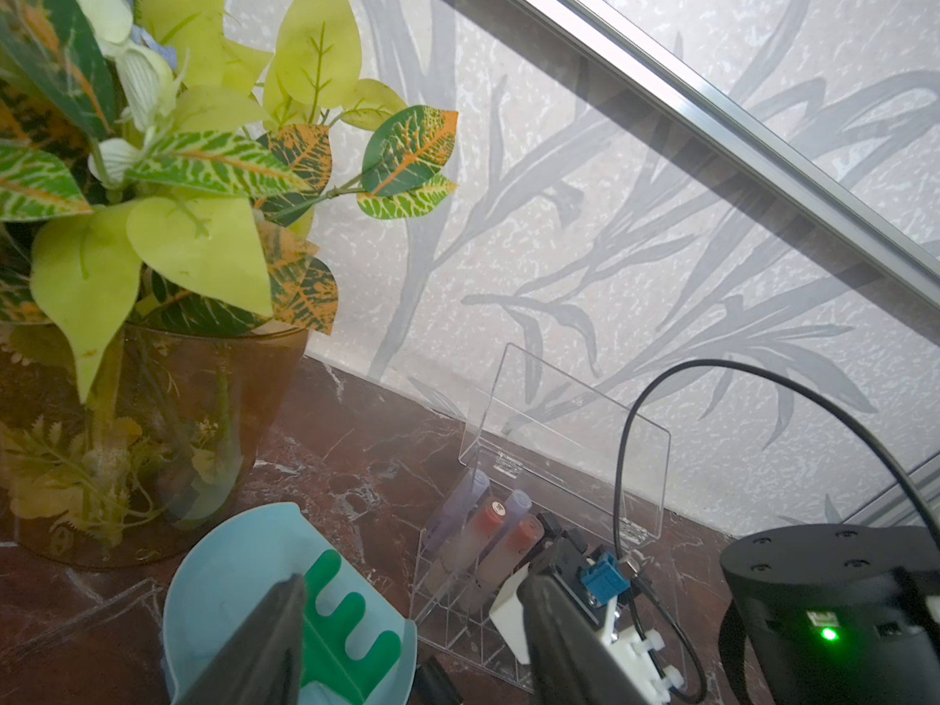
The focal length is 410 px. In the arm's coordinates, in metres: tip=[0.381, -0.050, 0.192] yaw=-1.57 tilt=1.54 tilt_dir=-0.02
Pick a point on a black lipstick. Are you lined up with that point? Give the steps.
Black lipstick: pixel (441, 696)
Spot straight below the gripper: below the picture
Error right in the picture ≈ 0.103 m
Error up in the picture ≈ 0.072 m
Picture right, in the arm's axes = (cos(yaw), sin(yaw)) = (cos(-1.57), sin(-1.57)) = (0.001, -1.000)
Picture up, in the arm's axes = (-sin(yaw), cos(yaw)) = (1.000, 0.001)
Move = error right * picture right + error up * picture up = 0.103 * (0.001, -1.000) + 0.072 * (1.000, 0.001) = (0.072, -0.103) m
New position = tip + move = (0.381, -0.050) + (0.072, -0.103) = (0.453, -0.153) m
Distance to move = sqrt(0.072^2 + (-0.103)^2) = 0.126 m
Lined up (within 0.02 m)? 0.126 >= 0.02, so no
